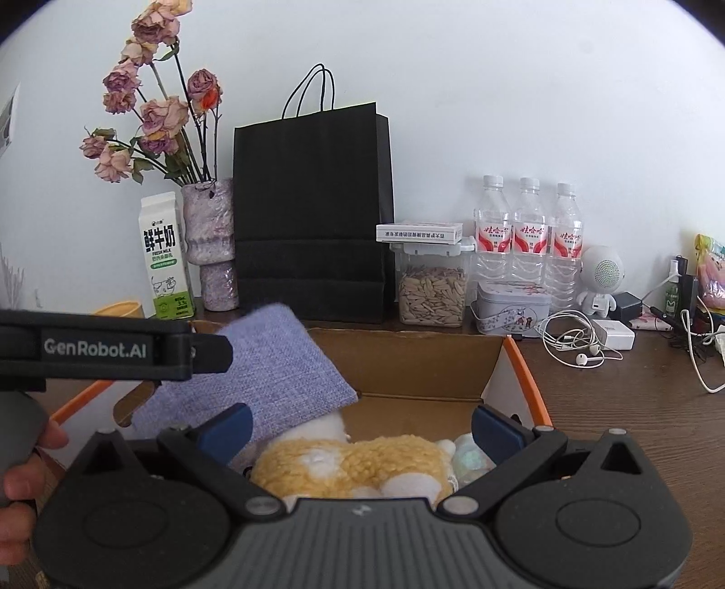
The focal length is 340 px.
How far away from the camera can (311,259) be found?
0.505 metres

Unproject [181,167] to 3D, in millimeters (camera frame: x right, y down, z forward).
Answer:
(-325, -285, 490)

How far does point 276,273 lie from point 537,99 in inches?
21.15

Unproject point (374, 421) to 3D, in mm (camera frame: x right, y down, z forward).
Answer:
(10, 83, 291)

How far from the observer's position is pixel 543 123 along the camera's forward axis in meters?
0.430

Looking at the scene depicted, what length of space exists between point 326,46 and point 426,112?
23.5 centimetres

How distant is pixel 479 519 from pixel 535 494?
0.013 meters

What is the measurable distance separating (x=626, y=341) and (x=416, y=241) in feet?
1.105

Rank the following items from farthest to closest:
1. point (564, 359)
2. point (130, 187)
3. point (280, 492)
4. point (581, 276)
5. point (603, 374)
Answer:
point (130, 187), point (581, 276), point (564, 359), point (603, 374), point (280, 492)

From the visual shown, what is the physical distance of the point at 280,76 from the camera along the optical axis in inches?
19.57

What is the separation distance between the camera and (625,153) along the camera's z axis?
0.400 meters

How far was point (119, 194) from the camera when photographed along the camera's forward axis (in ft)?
2.233

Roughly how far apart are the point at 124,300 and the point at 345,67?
0.834 meters

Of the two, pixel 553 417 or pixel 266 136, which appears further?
pixel 266 136

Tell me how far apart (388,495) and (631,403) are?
0.316 m

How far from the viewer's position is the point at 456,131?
1.563ft

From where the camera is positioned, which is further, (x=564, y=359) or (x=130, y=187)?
(x=130, y=187)

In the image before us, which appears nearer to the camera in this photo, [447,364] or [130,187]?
[447,364]

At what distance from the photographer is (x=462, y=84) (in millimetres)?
439

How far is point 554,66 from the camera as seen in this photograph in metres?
0.378

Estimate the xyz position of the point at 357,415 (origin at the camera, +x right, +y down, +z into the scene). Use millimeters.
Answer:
(-6, 81, 301)

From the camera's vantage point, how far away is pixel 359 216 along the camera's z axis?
461mm

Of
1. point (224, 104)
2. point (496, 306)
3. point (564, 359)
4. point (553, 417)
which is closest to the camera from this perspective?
point (553, 417)
